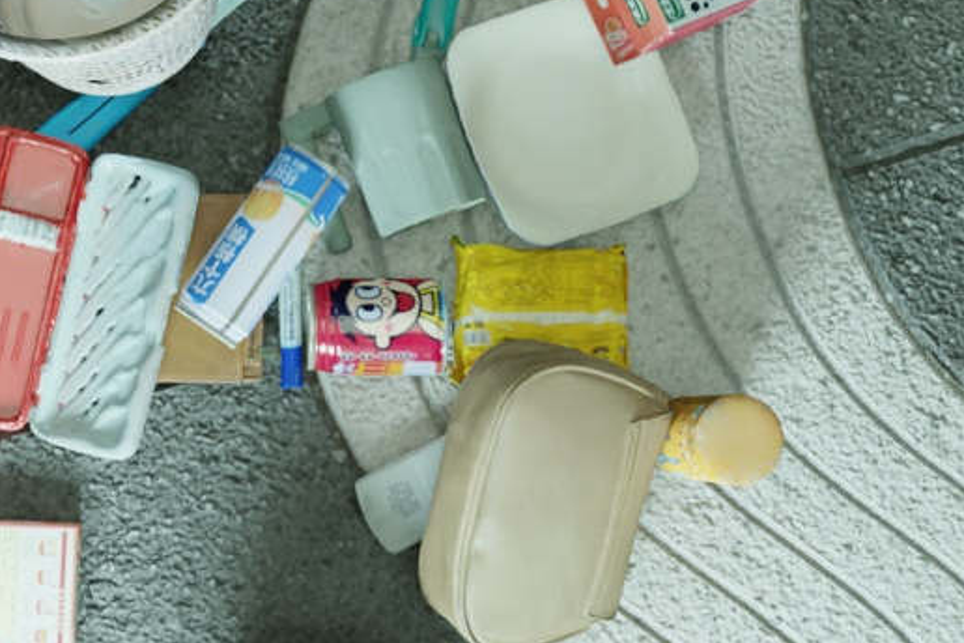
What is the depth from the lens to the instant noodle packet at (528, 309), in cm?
118.8
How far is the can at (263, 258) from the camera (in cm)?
113.5
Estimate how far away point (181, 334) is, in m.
1.16
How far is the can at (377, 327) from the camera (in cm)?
116.6
